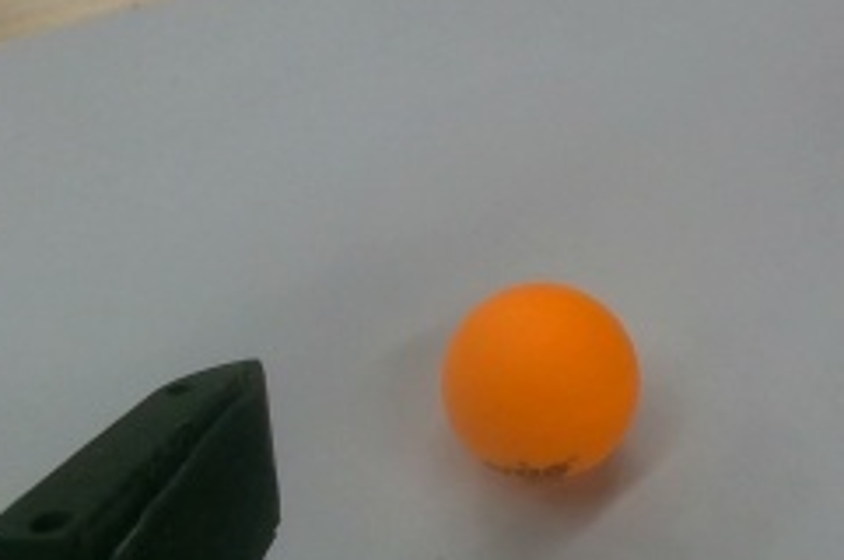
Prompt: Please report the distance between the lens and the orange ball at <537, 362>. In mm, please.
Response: 141

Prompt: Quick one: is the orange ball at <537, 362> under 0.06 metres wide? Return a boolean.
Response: True

